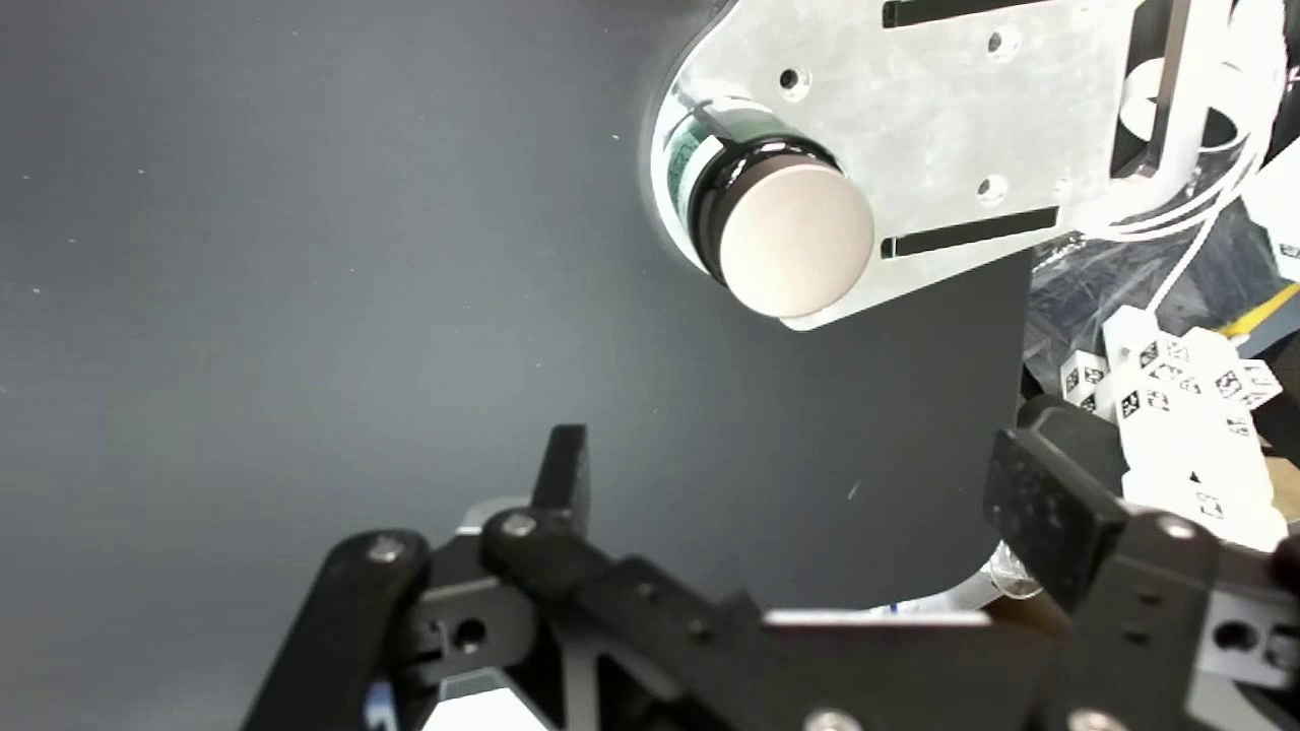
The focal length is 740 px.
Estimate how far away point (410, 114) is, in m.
0.35
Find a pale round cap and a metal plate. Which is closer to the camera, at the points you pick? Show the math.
Pale round cap: at (796, 242), depth ≈ 25.5 cm
Metal plate: at (936, 108), depth ≈ 35.8 cm
Comparison: 25.5 < 35.8
Closer: pale round cap
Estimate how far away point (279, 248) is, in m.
0.37
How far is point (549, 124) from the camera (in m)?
0.36
